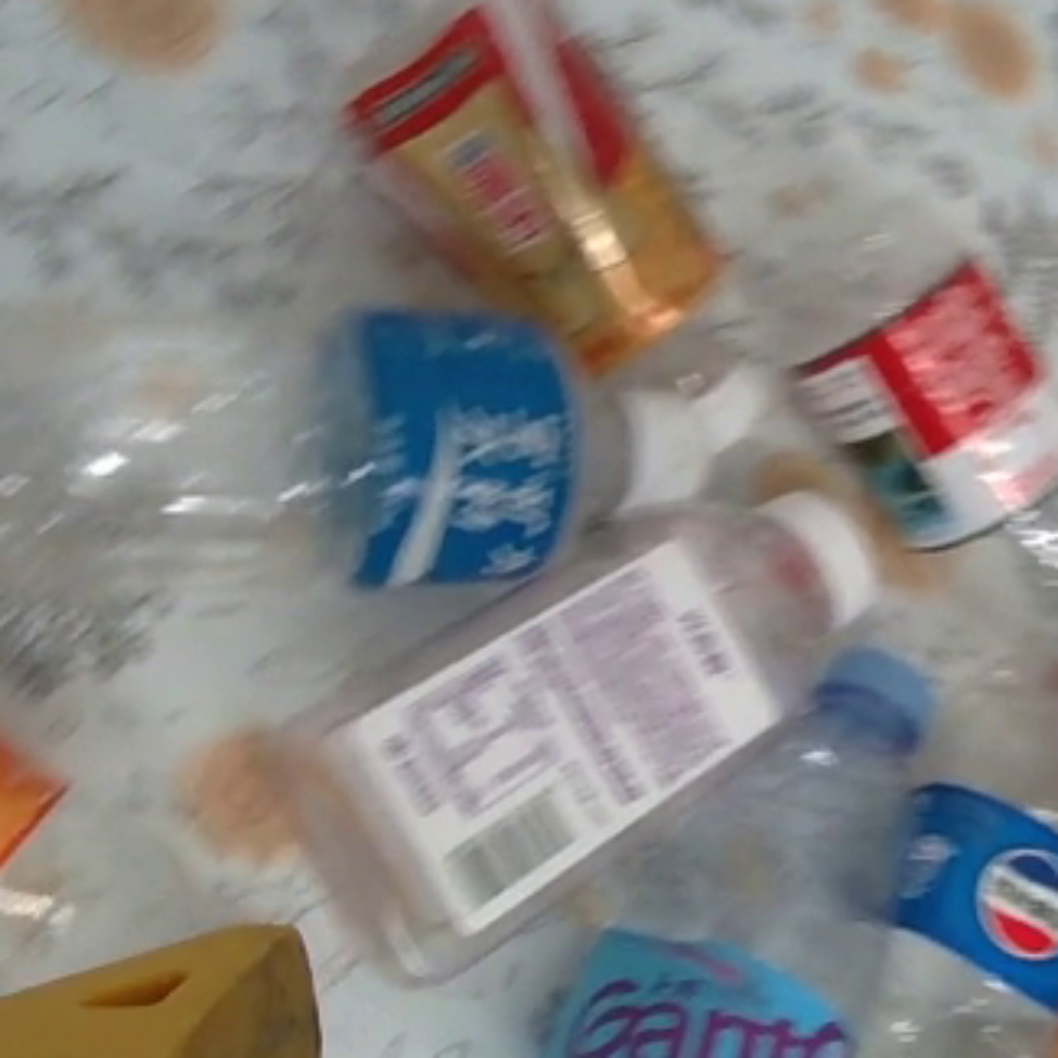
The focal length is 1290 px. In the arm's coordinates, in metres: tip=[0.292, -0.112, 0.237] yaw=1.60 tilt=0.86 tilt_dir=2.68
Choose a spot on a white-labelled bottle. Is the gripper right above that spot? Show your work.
White-labelled bottle: at (561, 734)
Spot straight below the gripper: (243, 924)
Gap right in the image ≈ 0.060 m
Gap up in the image ≈ 0.041 m
Image right, in the arm's axes = (cos(yaw), sin(yaw)) = (cos(1.60), sin(1.60)) = (-0.029, 1.000)
Image up, in the arm's axes = (-sin(yaw), cos(yaw)) = (-1.000, -0.029)
Move = gap right × image right + gap up × image up = 0.060 × (-0.029, 1.000) + 0.041 × (-1.000, -0.029) = (-0.043, 0.059) m
New position = tip + move = (0.292, -0.112) + (-0.043, 0.059) = (0.249, -0.053) m
Distance to move = √((-0.043)² + 0.059²) = 0.073 m
Lined up (within 0.02 m)? 0.073 ≥ 0.02, so no
